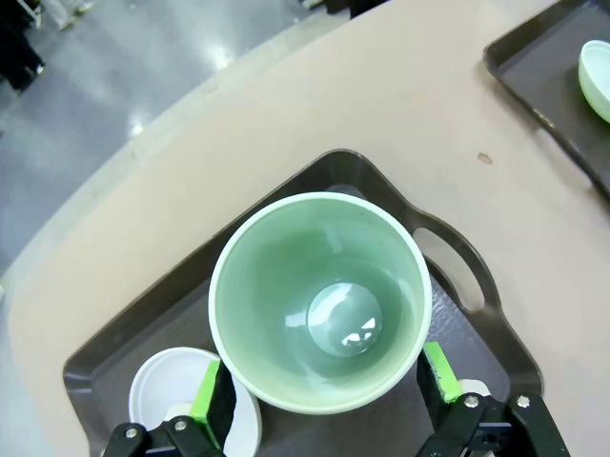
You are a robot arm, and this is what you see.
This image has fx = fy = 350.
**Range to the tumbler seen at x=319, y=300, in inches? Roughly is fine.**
9 in

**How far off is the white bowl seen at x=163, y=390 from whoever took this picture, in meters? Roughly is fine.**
0.26 m

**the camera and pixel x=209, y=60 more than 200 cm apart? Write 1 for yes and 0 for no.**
0

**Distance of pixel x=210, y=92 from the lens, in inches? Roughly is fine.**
57 in

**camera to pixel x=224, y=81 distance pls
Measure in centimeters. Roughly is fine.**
146 cm

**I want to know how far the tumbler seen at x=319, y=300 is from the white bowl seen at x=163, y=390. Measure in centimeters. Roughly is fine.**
16 cm

